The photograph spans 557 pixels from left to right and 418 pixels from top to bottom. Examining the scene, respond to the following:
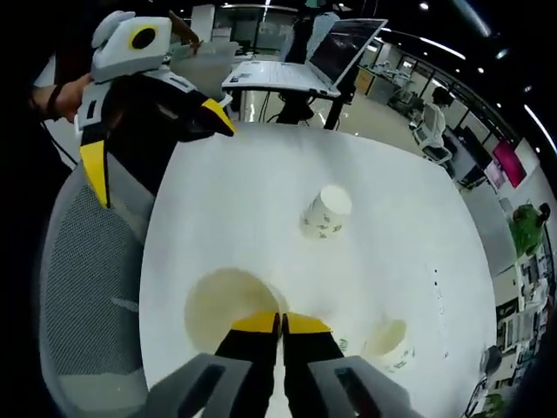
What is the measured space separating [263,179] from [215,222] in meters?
0.130

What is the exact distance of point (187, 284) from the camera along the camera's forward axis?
0.234 m

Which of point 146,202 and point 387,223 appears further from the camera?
point 387,223

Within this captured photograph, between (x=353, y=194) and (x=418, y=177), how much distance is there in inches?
14.96

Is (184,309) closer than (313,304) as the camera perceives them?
Yes

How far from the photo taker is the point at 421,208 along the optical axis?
42.5 cm

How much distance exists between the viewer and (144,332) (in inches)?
7.06

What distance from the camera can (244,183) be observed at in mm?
345

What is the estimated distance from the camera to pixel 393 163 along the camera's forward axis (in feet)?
1.671

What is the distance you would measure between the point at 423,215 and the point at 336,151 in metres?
0.318

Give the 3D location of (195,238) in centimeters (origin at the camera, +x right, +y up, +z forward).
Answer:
(-13.4, -2.4, 27.2)

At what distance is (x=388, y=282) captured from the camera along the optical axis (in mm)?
290

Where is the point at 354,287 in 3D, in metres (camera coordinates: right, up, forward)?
(0.126, -0.108, 0.275)

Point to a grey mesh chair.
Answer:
(83, 287)

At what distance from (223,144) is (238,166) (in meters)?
0.090

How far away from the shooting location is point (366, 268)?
298mm

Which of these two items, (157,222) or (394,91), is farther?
(394,91)

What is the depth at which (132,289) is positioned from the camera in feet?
0.720
